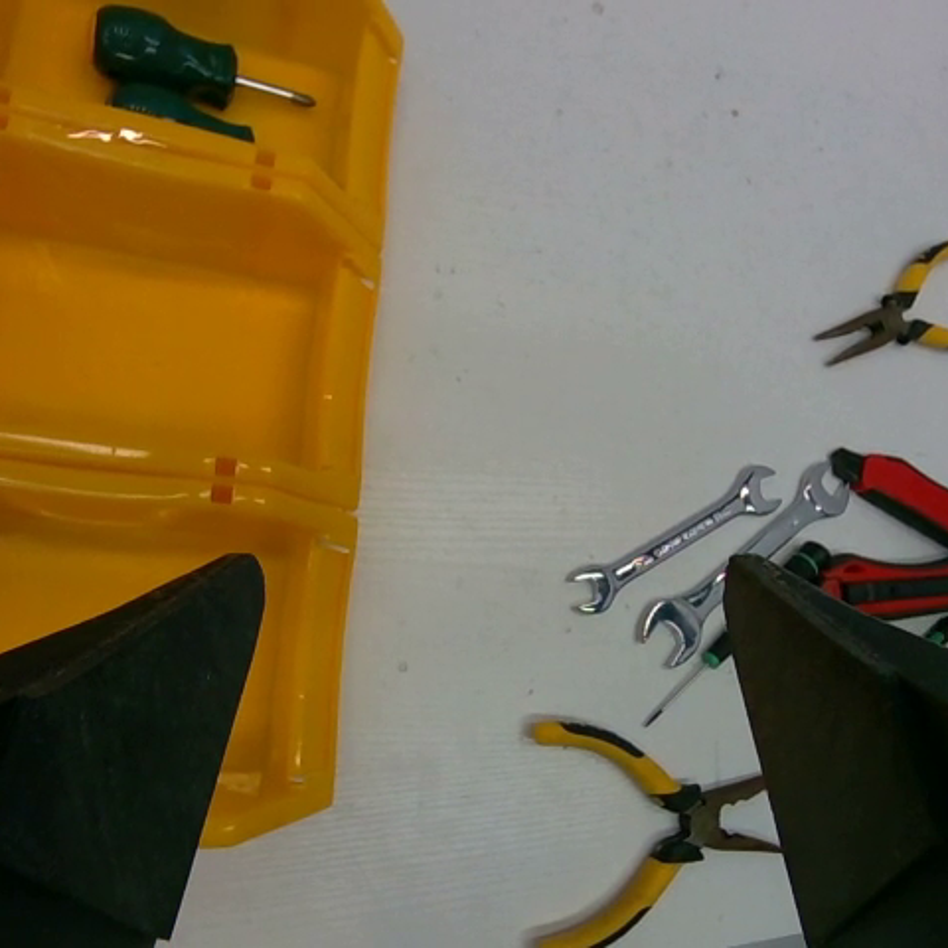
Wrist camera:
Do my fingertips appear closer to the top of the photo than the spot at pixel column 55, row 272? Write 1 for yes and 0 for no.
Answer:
0
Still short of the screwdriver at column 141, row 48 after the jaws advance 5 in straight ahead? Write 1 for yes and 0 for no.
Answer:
1
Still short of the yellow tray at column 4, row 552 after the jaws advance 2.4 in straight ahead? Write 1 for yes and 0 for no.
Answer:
1
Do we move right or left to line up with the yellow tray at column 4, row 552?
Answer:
left
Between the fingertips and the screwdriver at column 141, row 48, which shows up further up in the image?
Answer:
the screwdriver at column 141, row 48
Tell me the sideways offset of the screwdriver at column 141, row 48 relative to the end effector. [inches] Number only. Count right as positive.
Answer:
-6.1
